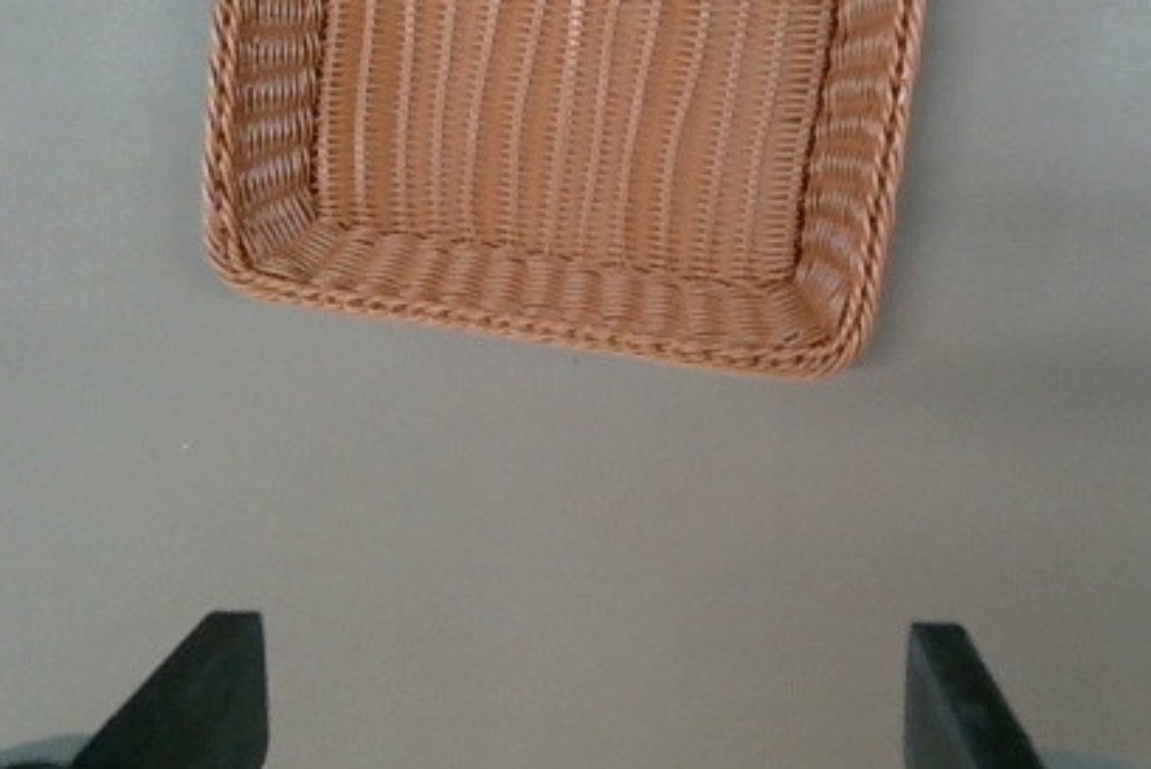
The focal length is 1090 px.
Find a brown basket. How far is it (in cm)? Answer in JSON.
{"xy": [550, 88], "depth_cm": 59.5}
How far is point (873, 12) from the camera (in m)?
0.549
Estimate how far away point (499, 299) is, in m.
0.574
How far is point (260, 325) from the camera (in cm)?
62.5
